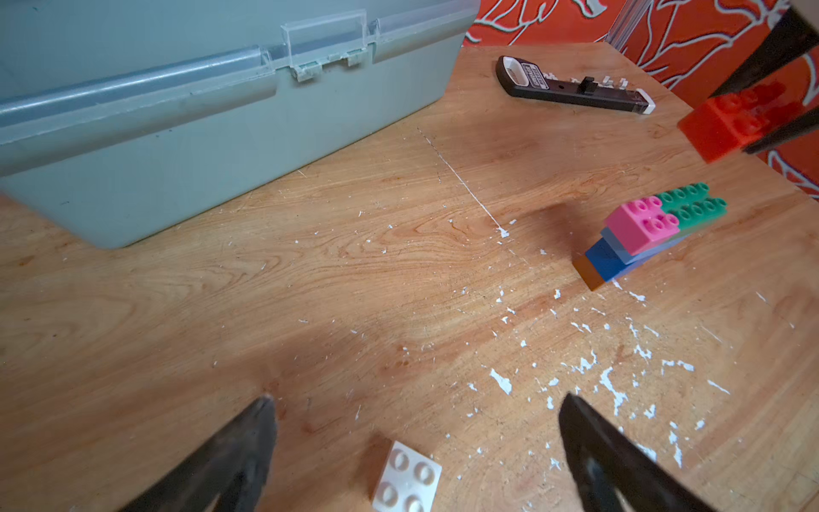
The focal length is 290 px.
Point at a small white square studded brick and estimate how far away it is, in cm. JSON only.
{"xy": [407, 476], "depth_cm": 16.8}
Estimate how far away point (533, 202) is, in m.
0.34
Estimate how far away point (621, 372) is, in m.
0.24
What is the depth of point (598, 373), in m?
0.24
